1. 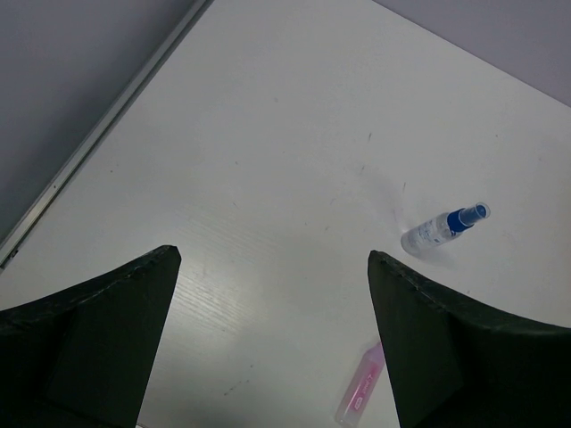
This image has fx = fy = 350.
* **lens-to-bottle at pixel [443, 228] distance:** 377 mm
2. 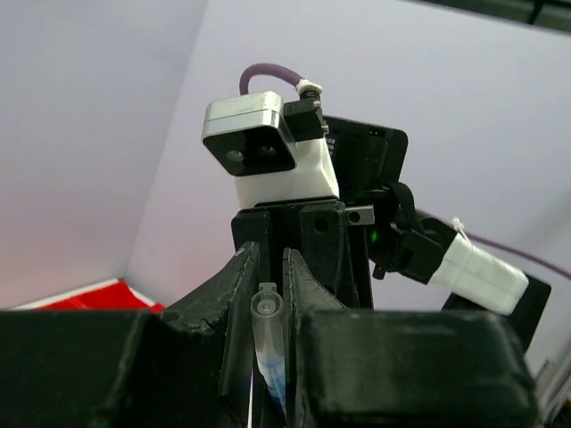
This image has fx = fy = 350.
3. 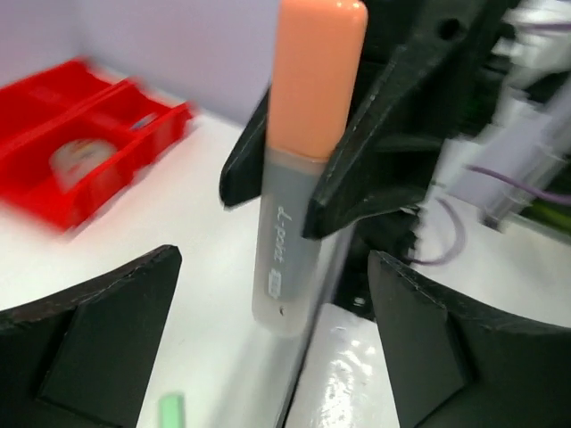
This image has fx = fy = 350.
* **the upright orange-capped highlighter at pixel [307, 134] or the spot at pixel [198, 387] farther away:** the spot at pixel [198, 387]
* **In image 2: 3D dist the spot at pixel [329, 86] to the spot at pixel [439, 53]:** 224 mm
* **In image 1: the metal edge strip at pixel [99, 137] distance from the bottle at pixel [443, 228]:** 415 mm
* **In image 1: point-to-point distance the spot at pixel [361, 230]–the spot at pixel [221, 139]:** 214 mm
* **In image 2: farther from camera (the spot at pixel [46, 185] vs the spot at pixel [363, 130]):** the spot at pixel [46, 185]
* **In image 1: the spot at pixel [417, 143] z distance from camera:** 515 mm
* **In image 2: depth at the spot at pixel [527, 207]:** 649 mm
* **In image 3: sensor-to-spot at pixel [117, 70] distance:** 833 mm
